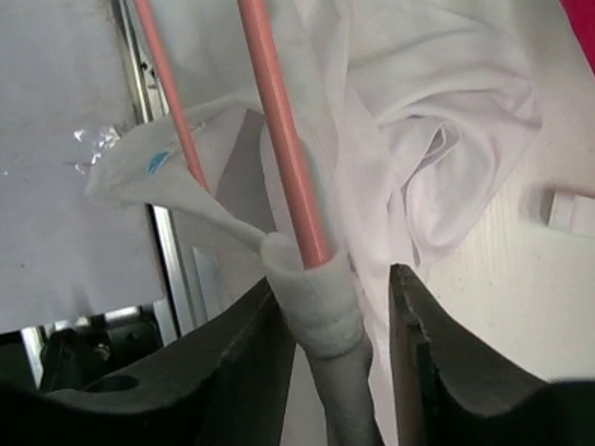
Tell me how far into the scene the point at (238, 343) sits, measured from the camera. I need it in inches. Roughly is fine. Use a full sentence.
In this image, the depth of the point at (238, 343) is roughly 4 in.

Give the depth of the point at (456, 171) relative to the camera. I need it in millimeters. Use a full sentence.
From the viewpoint of this photo, the point at (456, 171) is 416 mm away.

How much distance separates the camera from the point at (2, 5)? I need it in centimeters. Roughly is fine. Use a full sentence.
The point at (2, 5) is at a depth of 34 cm.

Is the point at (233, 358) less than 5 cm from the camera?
no

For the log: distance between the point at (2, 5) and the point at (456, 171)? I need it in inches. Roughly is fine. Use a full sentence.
The segment joining the point at (2, 5) and the point at (456, 171) has a length of 12 in.

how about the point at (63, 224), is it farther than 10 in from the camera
yes

